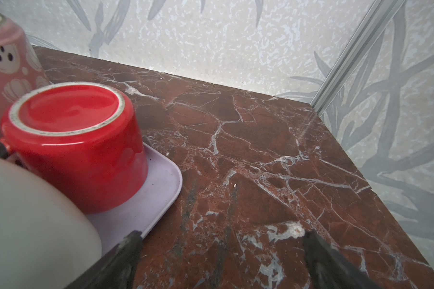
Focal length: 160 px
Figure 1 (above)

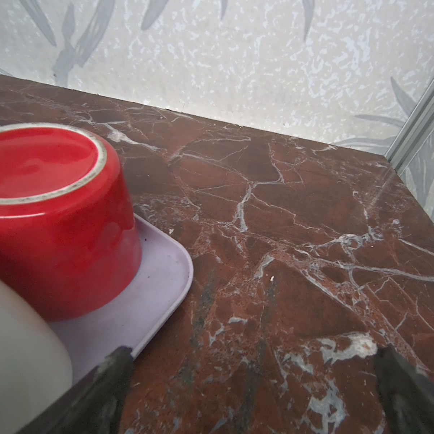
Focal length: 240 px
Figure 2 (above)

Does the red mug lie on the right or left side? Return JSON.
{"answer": "left"}
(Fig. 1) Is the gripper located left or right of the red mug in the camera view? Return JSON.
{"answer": "right"}
